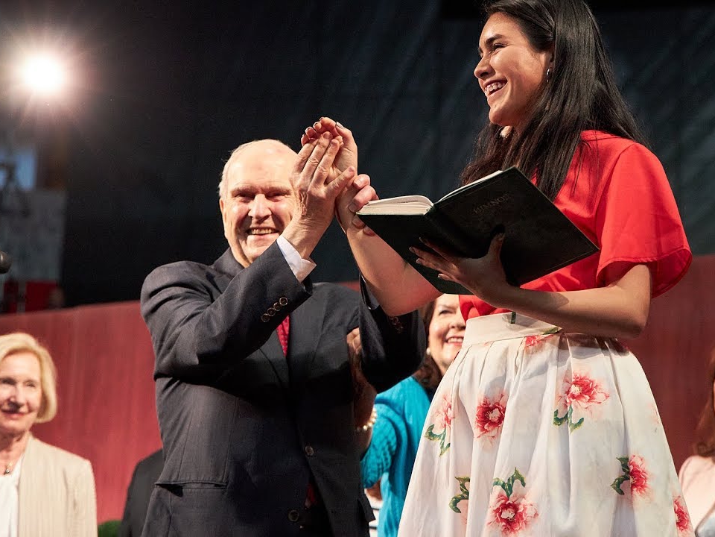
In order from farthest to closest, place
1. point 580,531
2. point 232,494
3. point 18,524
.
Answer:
point 18,524, point 232,494, point 580,531

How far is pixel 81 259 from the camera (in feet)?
27.0

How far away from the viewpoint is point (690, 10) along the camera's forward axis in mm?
7113

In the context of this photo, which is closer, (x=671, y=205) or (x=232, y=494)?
(x=671, y=205)

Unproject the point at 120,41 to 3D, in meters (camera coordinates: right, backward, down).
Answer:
(-1.95, -7.62, -1.87)

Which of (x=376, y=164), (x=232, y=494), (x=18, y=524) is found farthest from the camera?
(x=376, y=164)

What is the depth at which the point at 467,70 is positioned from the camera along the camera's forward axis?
7.37m

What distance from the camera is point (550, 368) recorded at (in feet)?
4.35

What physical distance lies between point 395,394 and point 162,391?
111 cm

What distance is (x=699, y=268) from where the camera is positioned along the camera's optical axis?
364 centimetres

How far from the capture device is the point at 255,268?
181 cm

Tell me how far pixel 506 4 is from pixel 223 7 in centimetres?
687

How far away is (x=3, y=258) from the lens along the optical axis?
233 cm

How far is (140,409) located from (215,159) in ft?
9.40

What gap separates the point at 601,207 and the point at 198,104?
264 inches

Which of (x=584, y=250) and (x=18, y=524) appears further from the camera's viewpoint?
(x=18, y=524)

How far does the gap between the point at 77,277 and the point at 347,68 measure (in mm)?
2998

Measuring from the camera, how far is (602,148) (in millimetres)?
1424

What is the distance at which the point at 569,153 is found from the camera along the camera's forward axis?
1425mm

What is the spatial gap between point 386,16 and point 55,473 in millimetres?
5337

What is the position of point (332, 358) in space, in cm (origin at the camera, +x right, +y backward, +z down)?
(-5, -203, 20)

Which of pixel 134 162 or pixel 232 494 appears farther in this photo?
pixel 134 162

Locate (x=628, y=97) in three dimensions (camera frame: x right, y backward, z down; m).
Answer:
(2.10, -7.16, -1.32)
